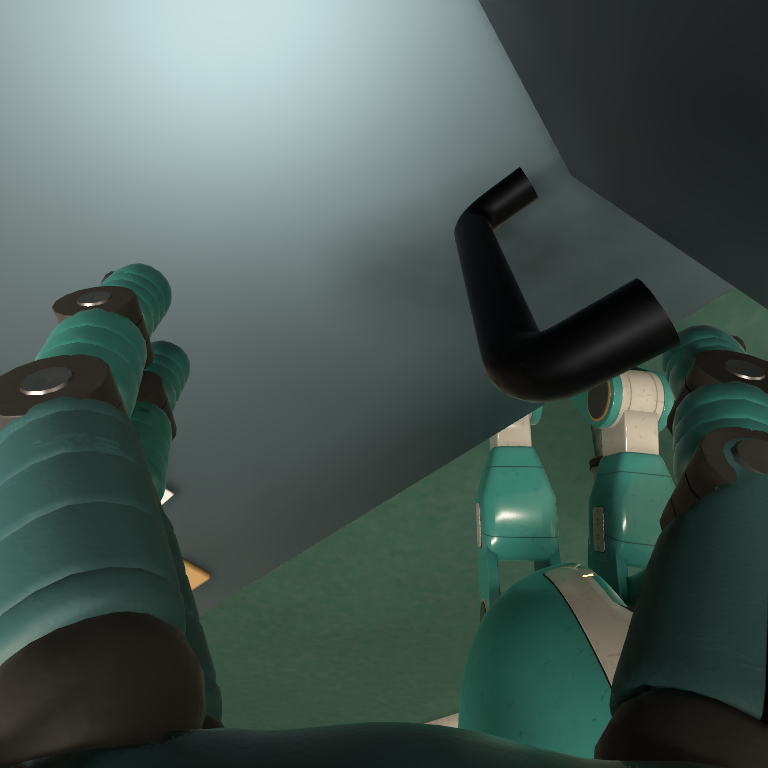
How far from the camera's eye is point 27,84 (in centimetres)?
25.2

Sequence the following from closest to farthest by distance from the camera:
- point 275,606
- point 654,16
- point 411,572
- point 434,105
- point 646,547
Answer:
point 654,16 → point 434,105 → point 646,547 → point 411,572 → point 275,606

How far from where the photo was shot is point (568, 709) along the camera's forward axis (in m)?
0.370

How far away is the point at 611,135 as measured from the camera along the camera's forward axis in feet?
0.467

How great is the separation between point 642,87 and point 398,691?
2.794m

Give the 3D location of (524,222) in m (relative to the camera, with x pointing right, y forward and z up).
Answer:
(0.085, 0.277, 0.097)

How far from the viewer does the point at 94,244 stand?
301 mm

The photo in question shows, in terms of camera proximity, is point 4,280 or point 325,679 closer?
point 4,280

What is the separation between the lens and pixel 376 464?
397mm

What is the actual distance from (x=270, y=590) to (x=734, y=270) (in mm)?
2081

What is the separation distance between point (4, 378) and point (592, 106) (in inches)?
6.57

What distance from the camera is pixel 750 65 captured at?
6.5 cm

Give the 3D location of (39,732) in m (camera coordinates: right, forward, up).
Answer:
(-0.026, 0.034, -0.026)

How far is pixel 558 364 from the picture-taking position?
0.309 feet

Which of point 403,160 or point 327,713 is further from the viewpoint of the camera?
point 327,713

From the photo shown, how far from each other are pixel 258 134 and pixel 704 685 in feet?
0.956

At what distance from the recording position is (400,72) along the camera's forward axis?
0.239m

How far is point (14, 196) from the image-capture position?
0.941 feet

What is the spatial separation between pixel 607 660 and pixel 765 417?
0.398 m

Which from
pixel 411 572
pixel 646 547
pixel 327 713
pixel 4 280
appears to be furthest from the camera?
pixel 327 713

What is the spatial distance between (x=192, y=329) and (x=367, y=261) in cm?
13.9

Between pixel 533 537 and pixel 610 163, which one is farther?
pixel 533 537

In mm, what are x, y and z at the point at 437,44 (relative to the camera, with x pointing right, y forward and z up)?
(27, 231, 171)
